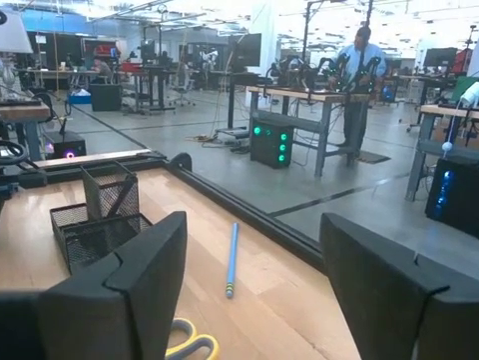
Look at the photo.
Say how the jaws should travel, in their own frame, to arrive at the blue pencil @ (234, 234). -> 0.2 cm right / 20.1 cm down / 34.6 cm forward
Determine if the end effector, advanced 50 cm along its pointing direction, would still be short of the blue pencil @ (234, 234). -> no
